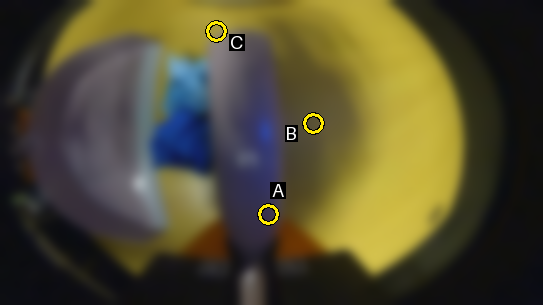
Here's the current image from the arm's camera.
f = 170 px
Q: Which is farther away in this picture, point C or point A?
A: point C
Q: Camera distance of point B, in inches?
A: approximately 5.8 inches
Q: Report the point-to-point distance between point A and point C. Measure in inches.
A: approximately 7.3 inches
